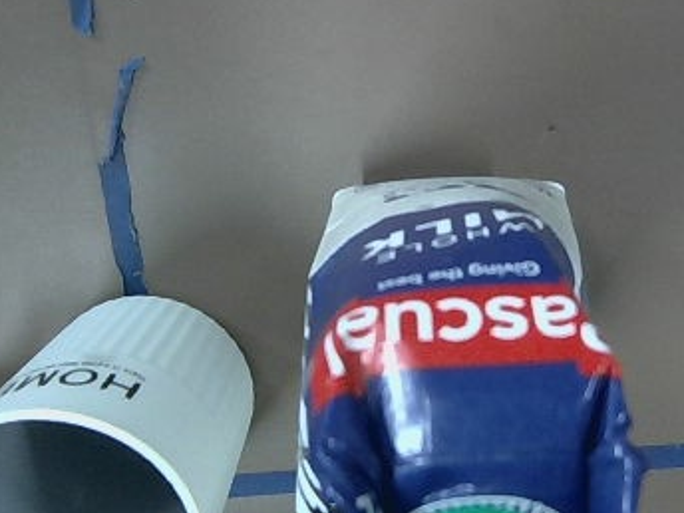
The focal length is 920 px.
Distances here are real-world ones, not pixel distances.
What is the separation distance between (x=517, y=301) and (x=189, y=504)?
138mm

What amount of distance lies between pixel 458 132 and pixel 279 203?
67mm

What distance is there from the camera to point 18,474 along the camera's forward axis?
316 mm

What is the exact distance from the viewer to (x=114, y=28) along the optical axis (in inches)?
12.25

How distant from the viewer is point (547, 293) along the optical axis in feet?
0.491

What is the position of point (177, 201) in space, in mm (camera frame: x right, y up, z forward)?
(-57, 19, 329)

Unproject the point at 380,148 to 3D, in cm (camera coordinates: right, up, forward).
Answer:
(1.3, 3.7, 31.6)

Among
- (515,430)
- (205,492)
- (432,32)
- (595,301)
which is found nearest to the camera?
(515,430)

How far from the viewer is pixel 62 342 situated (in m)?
0.307

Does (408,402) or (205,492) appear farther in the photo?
(205,492)

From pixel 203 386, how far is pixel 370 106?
0.107 meters

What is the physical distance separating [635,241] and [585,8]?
0.272 feet

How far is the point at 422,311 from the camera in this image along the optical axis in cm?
14.9

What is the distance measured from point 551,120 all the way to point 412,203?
13.1 cm

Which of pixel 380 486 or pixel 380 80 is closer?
pixel 380 486

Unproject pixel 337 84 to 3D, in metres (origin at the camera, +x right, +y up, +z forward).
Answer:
(-0.002, 0.058, 0.311)

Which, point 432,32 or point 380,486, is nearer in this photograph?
point 380,486

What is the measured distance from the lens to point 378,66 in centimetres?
30.8

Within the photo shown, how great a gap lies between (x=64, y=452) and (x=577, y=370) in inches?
9.69

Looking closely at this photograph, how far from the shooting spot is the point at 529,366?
139 mm

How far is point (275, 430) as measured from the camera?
354mm

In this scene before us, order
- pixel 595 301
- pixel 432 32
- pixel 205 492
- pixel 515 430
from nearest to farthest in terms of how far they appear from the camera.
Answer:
pixel 515 430
pixel 205 492
pixel 432 32
pixel 595 301

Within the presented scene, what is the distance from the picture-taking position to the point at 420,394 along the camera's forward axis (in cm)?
13.8
